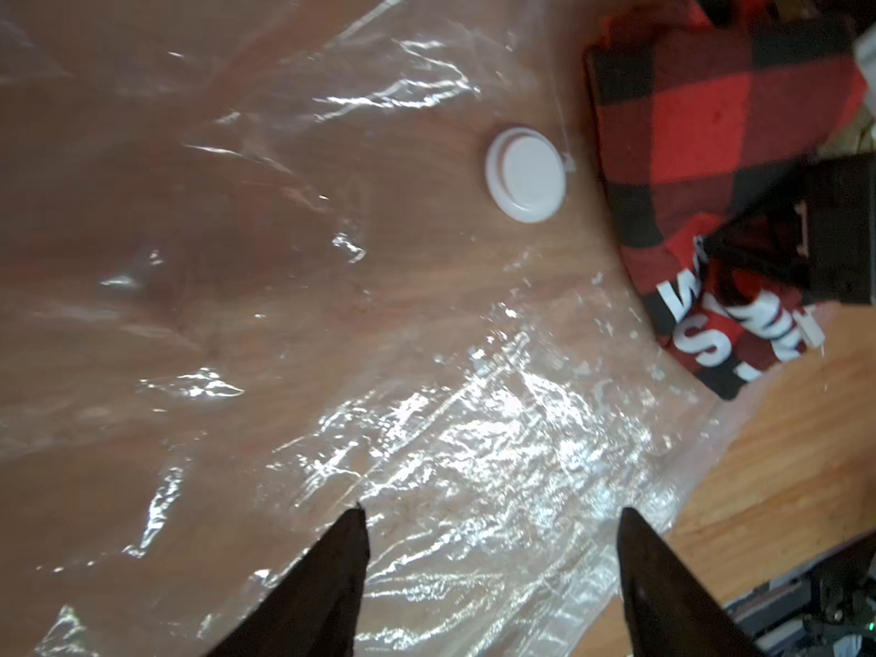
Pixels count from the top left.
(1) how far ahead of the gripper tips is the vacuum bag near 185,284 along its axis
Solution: 11.0 centimetres
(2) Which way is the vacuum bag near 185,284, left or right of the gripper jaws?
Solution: left
